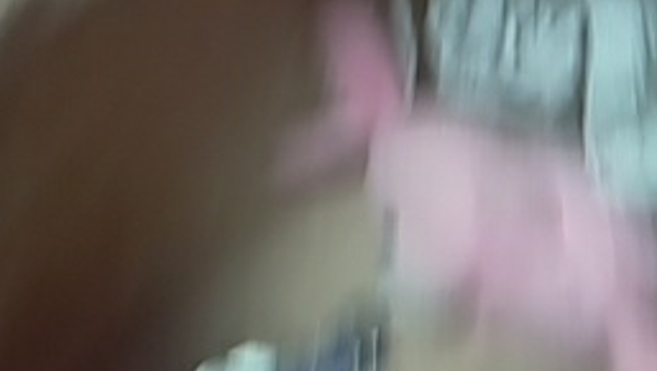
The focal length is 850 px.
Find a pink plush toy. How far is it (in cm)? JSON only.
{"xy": [510, 236], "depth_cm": 14.2}
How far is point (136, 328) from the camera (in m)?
0.188
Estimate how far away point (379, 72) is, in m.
0.163
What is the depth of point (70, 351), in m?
0.184
